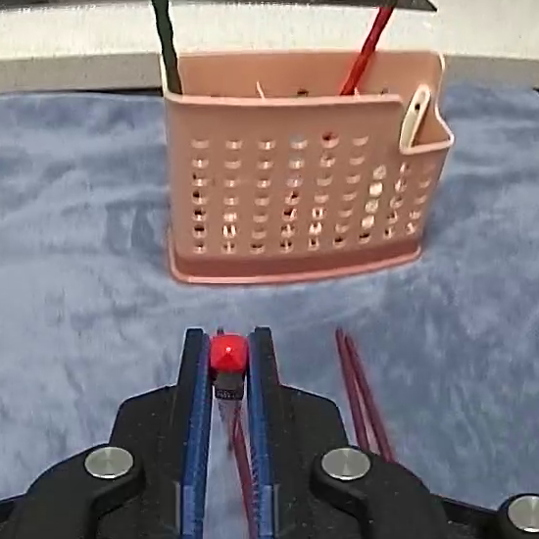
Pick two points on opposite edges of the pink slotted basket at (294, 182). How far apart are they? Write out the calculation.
Actual size ≈ 15.5 cm
Opposite edges: (306, 52), (313, 279)
Apparent size = sqrt((313 - 306)^2 + (279 - 52)^2) = 227 px
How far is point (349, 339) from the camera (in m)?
0.371
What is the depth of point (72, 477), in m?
0.069
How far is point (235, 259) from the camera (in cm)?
40.2
